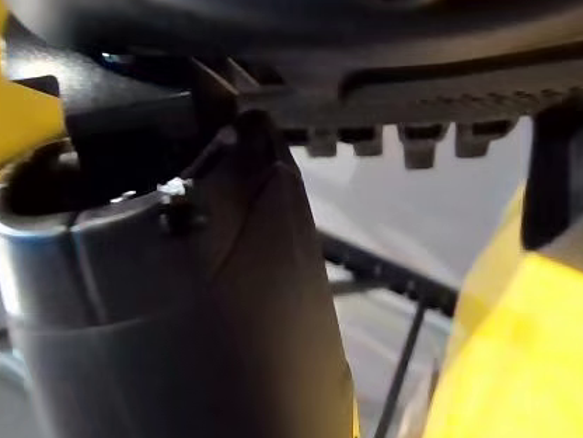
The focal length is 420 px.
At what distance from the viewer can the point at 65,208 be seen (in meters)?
0.072

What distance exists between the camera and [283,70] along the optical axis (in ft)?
0.207

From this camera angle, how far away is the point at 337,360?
85 millimetres

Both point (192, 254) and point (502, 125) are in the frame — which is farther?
point (502, 125)

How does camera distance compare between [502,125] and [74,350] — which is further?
[502,125]

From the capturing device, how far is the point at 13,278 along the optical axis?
0.062m

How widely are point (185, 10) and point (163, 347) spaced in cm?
4.2

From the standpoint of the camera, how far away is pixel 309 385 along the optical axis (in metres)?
0.076

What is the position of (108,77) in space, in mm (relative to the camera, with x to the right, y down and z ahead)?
(-27, -21, 65)

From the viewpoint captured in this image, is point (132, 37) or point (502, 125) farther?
point (502, 125)

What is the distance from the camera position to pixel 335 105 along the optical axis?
0.077 m

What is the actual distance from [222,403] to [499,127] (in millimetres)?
73

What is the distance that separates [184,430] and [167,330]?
18mm

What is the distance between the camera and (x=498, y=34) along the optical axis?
2.07 inches

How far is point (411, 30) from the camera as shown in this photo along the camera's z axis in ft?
0.171

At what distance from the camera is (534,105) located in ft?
0.233

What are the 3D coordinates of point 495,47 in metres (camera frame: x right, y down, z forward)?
(0.029, -0.024, 0.055)

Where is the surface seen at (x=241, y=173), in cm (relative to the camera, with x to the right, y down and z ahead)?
(-0.7, -0.7, 6.4)

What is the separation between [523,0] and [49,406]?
0.085 metres

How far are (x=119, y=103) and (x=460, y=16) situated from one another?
0.161ft

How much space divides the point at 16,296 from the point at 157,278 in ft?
0.067
